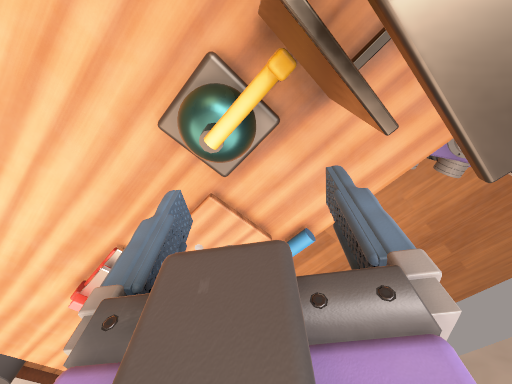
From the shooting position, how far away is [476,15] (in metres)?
0.063

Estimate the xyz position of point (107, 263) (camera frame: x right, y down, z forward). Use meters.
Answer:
(-0.257, 0.124, 0.404)

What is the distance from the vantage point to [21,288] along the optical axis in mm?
454

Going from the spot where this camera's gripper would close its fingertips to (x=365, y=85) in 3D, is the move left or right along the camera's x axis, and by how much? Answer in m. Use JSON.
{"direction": "right", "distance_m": 0.068}

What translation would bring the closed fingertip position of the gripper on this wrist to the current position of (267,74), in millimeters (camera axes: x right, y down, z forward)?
(10, -96, 28)

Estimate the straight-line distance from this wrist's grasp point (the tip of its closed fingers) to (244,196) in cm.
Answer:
19.4

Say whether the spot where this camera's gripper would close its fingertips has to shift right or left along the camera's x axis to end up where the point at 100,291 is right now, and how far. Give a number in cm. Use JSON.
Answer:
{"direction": "left", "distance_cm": 5.9}

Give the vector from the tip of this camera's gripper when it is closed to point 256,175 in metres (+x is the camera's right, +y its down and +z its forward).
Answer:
(0.002, -0.026, 0.175)

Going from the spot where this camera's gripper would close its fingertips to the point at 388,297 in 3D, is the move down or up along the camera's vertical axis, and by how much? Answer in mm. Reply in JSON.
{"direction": "down", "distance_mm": 25}

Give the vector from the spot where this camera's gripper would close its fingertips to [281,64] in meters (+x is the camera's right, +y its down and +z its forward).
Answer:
(0.020, -0.097, 0.015)

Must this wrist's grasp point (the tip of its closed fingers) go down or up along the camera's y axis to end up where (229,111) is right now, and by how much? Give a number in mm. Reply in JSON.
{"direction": "up", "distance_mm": 73}

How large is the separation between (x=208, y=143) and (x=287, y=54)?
0.321 ft

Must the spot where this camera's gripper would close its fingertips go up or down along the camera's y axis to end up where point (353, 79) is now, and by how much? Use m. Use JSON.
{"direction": "up", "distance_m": 0.071}

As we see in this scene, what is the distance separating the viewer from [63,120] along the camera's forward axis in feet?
0.942

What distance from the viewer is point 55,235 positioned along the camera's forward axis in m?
0.385

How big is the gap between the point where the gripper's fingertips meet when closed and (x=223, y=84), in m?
0.155

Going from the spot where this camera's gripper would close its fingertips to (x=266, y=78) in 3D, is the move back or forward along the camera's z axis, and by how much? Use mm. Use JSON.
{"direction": "forward", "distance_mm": 29}

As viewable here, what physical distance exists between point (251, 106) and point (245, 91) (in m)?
0.013

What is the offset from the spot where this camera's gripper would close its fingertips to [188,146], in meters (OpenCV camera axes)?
(-0.077, -0.055, 0.111)
